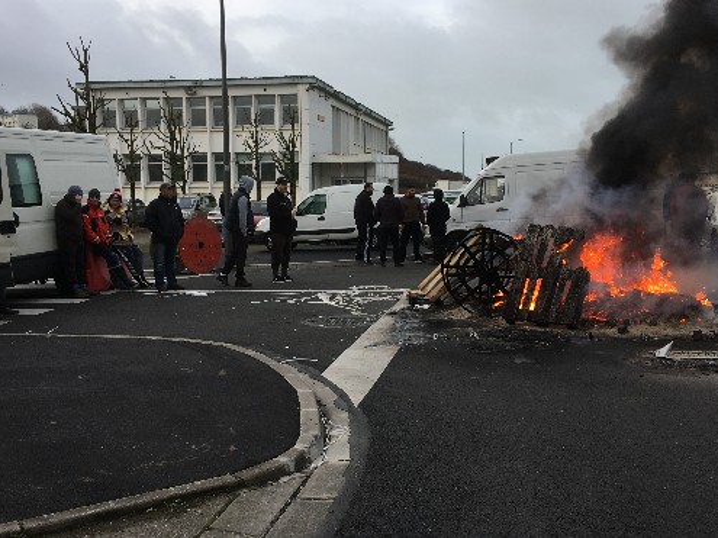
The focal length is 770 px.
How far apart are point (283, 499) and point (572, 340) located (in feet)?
16.3

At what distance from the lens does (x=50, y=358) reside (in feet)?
23.2

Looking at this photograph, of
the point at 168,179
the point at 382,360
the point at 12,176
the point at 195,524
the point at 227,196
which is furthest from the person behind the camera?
the point at 168,179

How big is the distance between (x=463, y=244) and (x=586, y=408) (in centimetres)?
453

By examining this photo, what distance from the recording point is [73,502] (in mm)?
3758

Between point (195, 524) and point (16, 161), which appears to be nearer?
point (195, 524)

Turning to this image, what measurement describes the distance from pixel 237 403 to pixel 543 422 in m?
2.16

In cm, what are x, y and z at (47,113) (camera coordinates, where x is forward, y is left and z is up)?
(6473, 2610, 1299)

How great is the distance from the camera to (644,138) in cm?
1011

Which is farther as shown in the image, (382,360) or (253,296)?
(253,296)

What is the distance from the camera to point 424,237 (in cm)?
1991

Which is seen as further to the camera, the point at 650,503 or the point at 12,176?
the point at 12,176

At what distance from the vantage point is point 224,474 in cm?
417

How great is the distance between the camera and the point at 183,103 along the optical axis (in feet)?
173

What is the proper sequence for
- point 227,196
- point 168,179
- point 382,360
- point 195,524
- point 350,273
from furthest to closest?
point 168,179
point 227,196
point 350,273
point 382,360
point 195,524

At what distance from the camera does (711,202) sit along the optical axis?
15.1 meters

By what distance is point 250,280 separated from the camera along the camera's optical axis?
1462 cm

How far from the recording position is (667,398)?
19.4ft

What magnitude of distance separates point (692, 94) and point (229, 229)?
737 centimetres

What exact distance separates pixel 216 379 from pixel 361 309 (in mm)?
4630

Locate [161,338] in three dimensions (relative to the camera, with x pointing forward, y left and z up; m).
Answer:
(8.37, 2.14, -0.75)

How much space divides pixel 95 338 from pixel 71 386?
2.39 metres

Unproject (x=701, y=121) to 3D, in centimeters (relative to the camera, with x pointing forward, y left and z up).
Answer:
(975, -431, 186)
